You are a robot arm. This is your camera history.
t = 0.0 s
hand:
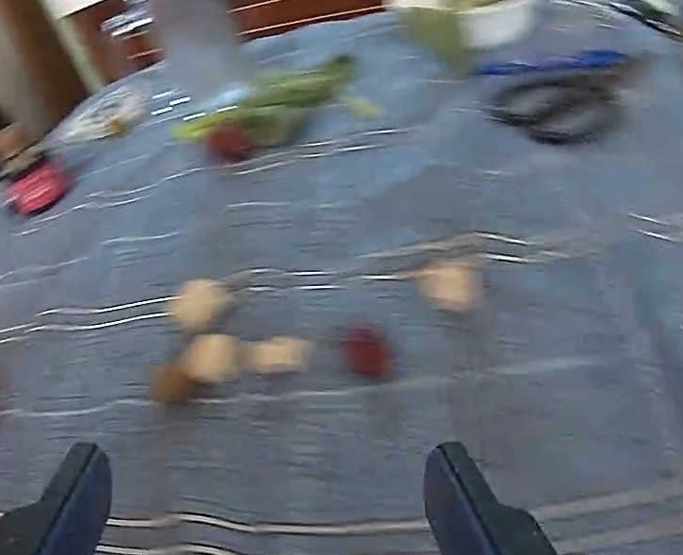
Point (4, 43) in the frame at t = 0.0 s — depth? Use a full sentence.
Point (4, 43) in the frame at t = 0.0 s has a depth from the camera of 149.0 cm.

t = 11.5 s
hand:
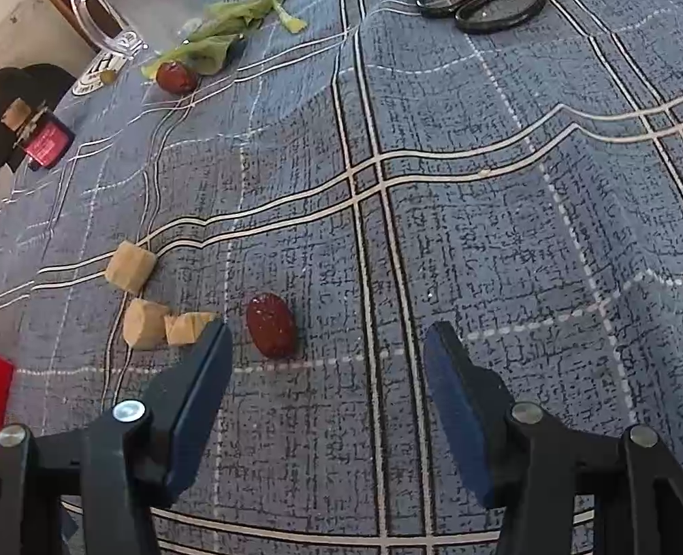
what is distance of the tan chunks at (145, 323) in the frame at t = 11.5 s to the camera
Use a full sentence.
The depth of the tan chunks at (145, 323) in the frame at t = 11.5 s is 18.9 cm.

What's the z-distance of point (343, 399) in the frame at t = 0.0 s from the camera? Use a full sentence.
The depth of point (343, 399) in the frame at t = 0.0 s is 26.5 cm.

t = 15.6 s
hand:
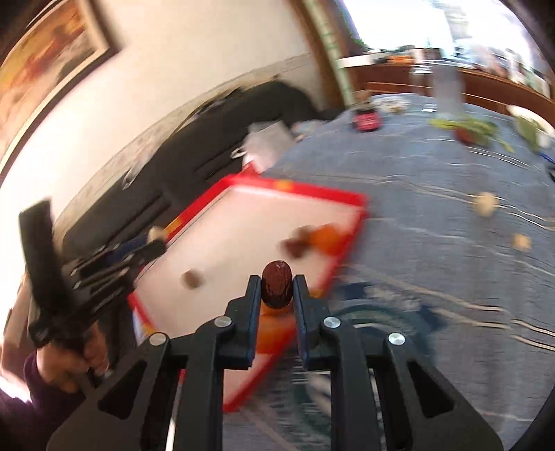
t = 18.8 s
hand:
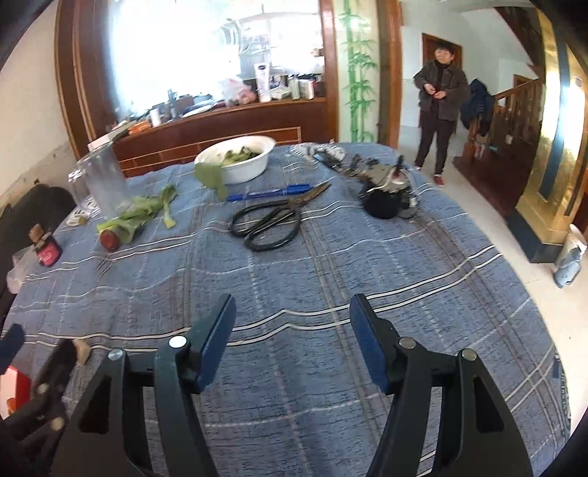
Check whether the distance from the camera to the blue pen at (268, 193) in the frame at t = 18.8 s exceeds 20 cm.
Yep

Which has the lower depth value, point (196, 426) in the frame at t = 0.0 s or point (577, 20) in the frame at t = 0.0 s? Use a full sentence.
The nearer to the camera, of point (196, 426) in the frame at t = 0.0 s and point (577, 20) in the frame at t = 0.0 s, is point (196, 426) in the frame at t = 0.0 s.

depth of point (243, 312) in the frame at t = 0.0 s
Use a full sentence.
The distance from the camera to point (243, 312) in the frame at t = 0.0 s comes out to 32.6 cm.

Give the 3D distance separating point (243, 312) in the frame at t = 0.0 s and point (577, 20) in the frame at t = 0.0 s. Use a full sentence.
The distance from point (243, 312) in the frame at t = 0.0 s to point (577, 20) in the frame at t = 0.0 s is 44.1 cm.

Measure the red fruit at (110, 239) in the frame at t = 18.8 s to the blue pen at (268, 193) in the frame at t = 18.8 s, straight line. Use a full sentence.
Between the red fruit at (110, 239) in the frame at t = 18.8 s and the blue pen at (268, 193) in the frame at t = 18.8 s, the distance is 26.9 cm.

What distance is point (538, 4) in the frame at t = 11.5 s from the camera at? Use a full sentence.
Point (538, 4) in the frame at t = 11.5 s is at a depth of 19.9 cm.

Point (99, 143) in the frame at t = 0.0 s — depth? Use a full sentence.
From the look of it, point (99, 143) in the frame at t = 0.0 s is 60.9 cm from the camera.

